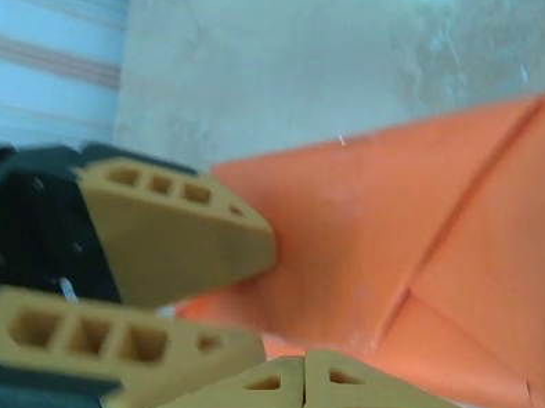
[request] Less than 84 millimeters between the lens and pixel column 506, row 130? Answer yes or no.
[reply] no
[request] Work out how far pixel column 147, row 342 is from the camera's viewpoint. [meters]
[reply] The camera is 0.129 meters from pixel column 147, row 342.
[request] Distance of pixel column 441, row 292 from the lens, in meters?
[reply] 0.124 meters from the camera.
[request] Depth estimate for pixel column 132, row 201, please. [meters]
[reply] The camera is 0.169 meters from pixel column 132, row 201.
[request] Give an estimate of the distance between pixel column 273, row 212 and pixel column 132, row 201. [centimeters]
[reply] About 4.5 centimeters, straight-line.
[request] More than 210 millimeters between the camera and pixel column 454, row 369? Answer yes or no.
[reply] no
